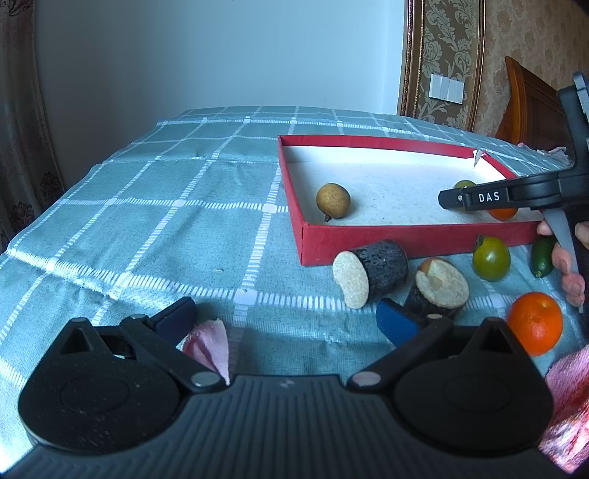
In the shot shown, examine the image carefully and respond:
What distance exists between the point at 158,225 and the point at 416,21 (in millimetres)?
912

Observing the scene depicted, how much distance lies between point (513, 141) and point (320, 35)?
0.91m

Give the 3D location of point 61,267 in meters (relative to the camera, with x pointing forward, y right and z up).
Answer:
(0.165, -0.182, -0.027)

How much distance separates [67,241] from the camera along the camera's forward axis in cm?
19.3

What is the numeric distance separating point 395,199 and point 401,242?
0.308 ft

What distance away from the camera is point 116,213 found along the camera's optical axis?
0.23m

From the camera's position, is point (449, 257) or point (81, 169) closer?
point (449, 257)

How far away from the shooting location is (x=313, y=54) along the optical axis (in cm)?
70.4

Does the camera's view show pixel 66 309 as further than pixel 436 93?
No

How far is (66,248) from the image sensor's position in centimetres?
18.4

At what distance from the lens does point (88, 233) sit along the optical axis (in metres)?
0.20

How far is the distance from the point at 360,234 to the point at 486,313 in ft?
0.34

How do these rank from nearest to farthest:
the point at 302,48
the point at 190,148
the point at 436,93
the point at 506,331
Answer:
the point at 506,331, the point at 190,148, the point at 302,48, the point at 436,93

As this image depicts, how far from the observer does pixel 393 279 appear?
143mm

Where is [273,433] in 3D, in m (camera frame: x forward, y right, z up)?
(0.043, -0.003, -0.039)

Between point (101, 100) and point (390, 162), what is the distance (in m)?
0.84

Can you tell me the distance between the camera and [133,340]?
0.248 feet

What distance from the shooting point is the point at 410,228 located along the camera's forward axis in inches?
6.49

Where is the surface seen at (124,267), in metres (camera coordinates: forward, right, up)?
(0.172, -0.116, -0.024)

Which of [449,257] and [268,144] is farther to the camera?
[268,144]

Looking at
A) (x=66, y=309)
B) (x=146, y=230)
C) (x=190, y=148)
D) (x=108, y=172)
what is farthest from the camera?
(x=190, y=148)

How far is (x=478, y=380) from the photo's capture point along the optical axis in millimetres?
50

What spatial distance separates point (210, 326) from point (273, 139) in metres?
0.33
